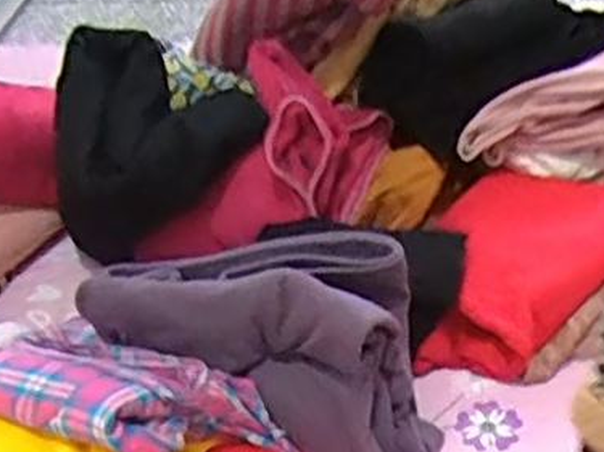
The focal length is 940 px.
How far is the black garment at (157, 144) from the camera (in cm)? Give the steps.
Endpoints: (131, 29), (131, 261)
Real span ~ 19.9 cm
Span in the image = 261 - 29 = 232 px
Depth = focal length * real span / span in the image = 940 * 19.9 / 232 = 80.6 cm
